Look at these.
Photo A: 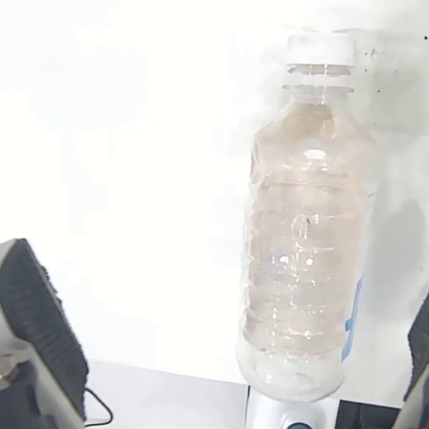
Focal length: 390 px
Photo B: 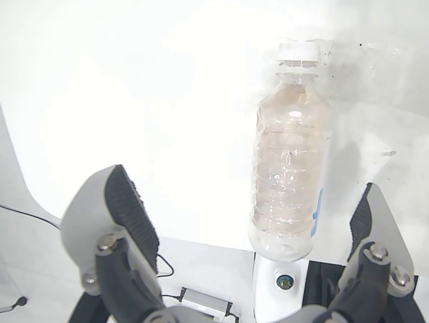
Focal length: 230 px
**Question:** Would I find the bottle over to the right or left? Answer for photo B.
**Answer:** right

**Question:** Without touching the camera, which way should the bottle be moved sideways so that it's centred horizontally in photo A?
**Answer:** left

